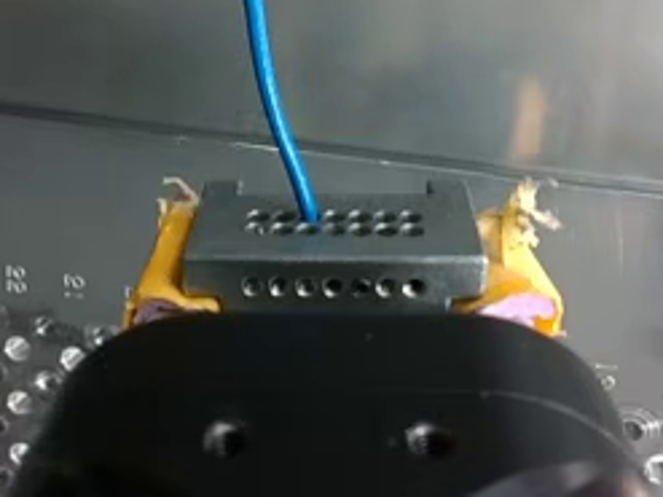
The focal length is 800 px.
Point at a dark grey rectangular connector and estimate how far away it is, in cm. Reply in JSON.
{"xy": [390, 256], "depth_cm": 11.4}
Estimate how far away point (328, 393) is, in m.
0.077
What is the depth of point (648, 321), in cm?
21.5
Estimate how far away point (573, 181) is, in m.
0.210
